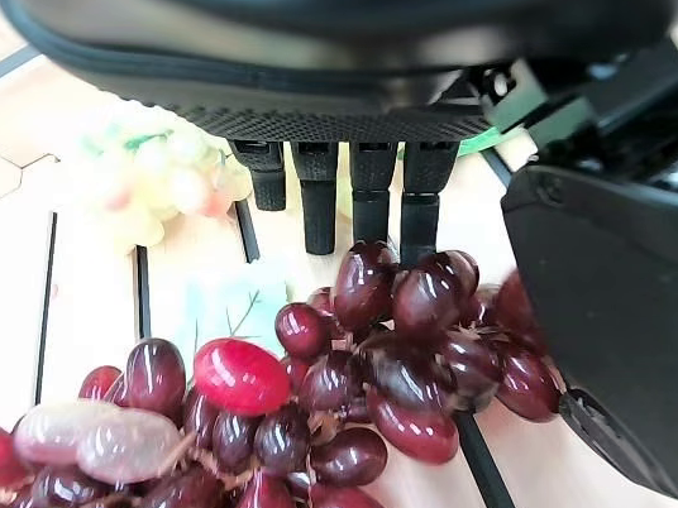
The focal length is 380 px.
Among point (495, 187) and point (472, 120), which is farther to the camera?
point (495, 187)

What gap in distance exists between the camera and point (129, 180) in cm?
19.9

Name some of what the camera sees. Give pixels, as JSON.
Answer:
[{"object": "green grapes", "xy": [157, 173]}, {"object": "red grapes", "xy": [329, 408]}]

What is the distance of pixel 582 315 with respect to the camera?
66 mm

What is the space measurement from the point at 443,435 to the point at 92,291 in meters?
0.21

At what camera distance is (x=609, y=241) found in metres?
0.06

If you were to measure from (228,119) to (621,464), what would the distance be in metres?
0.11

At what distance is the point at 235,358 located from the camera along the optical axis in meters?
0.12

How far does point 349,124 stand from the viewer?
7.6 centimetres

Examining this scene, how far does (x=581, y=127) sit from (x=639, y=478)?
7.1cm

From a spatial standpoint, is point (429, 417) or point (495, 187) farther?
point (495, 187)

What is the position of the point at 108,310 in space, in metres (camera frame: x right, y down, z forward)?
(-0.129, 0.031, 0.214)

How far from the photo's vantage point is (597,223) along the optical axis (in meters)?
0.06

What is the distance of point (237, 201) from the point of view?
0.22 meters

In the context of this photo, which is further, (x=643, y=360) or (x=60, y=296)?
(x=60, y=296)

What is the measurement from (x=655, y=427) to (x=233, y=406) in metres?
0.10

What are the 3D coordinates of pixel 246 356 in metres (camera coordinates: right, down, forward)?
(-0.030, 0.033, 0.122)

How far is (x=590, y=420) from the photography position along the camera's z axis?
79 millimetres
